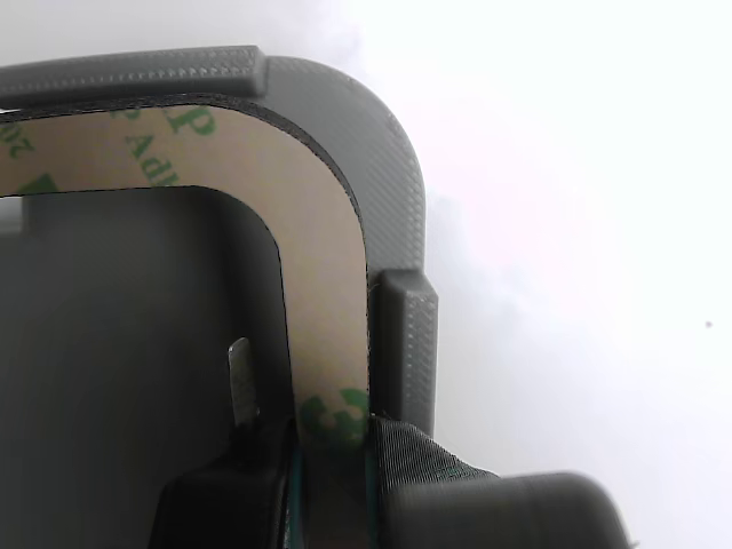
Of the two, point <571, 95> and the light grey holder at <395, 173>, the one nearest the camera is the light grey holder at <395, 173>.
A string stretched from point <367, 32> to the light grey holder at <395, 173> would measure 6.7 cm.
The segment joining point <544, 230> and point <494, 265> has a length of 1.8 cm.
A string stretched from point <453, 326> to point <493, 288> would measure 1.5 cm.
